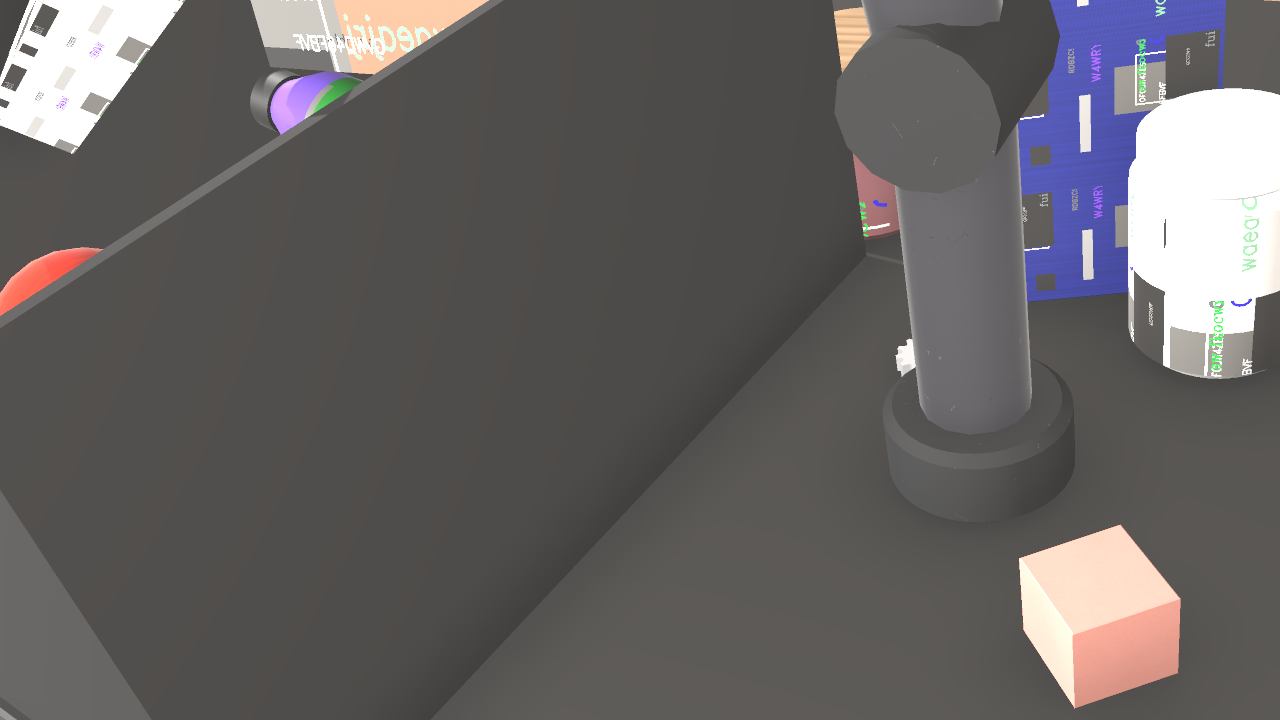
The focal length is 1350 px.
Estimate depth: the block at column 1100, row 615.
About 423 mm
What's the distance to the jar at column 1207, row 234 from the camera position?
About 506 mm
Can you measure the jar at column 1207, row 234 to the block at column 1100, row 615?
About 166 mm
Compared to the spot at column 357, row 141, how much farther from the lens is the spot at column 542, row 608?
About 120 mm
does the spot at column 833, row 238 exceed 300 mm in distance from the camera
Yes or no?
Yes
